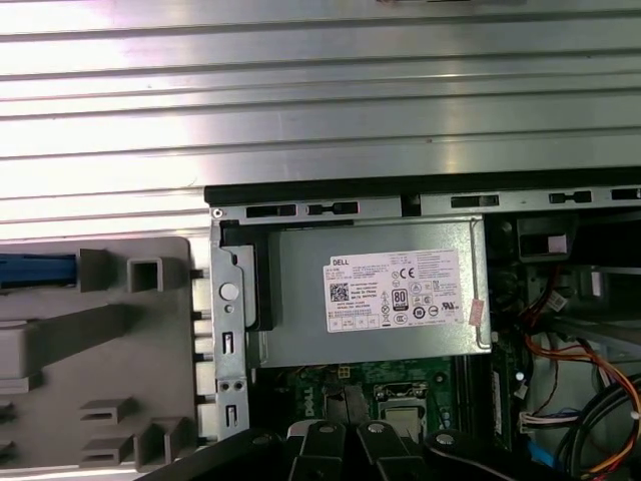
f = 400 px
distance from camera to the spot at (125, 56)? Tell me briefly. Answer: About 15.1 in.
Is the spot at (543, 378) or the spot at (221, 424) the nearer one? Tell me briefly. Answer: Should be the spot at (221, 424).
Is the spot at (388, 126) further away from the camera than the spot at (321, 236)? Reply YES or NO. Answer: YES
Report the depth value at the spot at (396, 136). Tell me briefly. Answer: Depth: 15.2 in.
